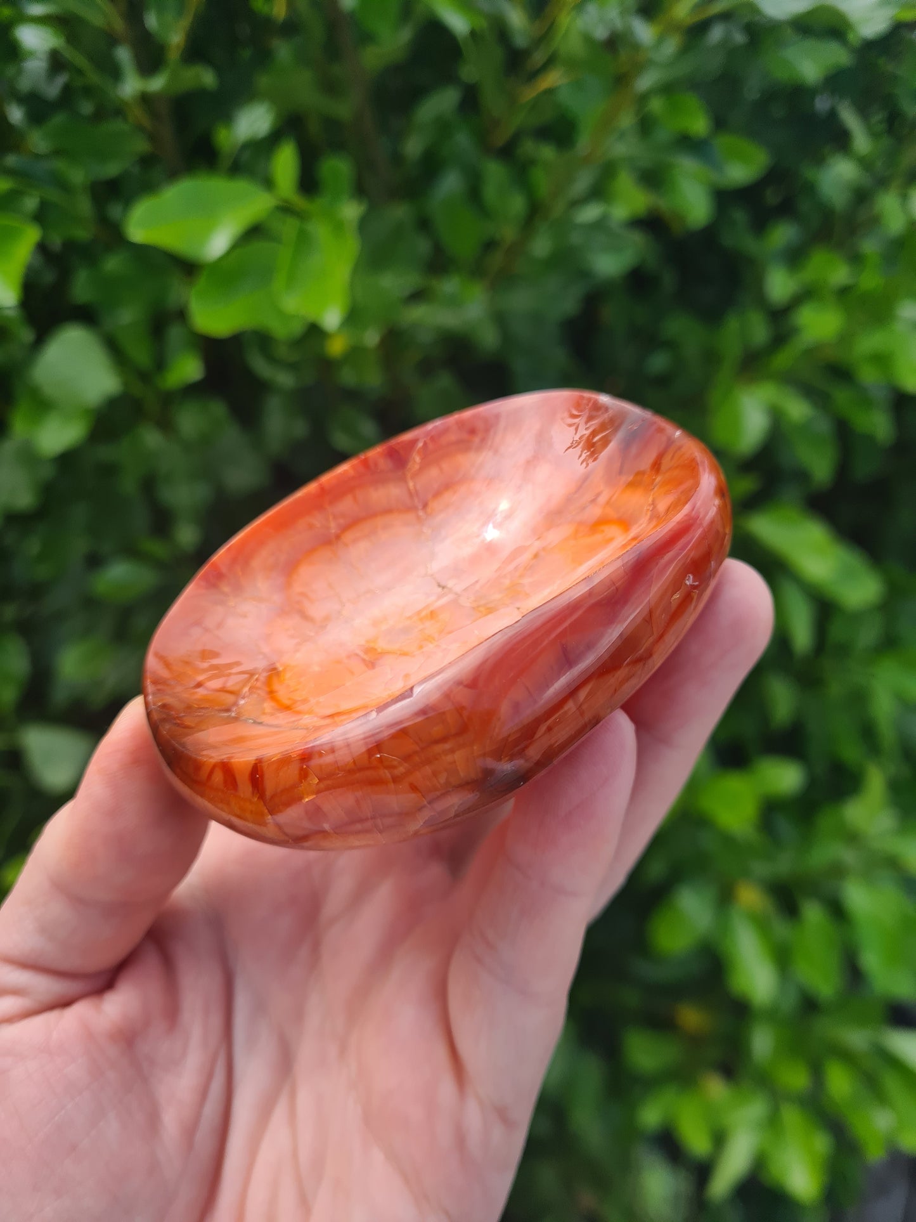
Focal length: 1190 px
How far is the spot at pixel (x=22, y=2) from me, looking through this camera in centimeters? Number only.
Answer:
19
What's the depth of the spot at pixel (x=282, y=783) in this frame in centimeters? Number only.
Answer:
15
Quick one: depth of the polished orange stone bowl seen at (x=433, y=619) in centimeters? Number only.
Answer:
20
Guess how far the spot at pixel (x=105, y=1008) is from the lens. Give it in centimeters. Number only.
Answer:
19
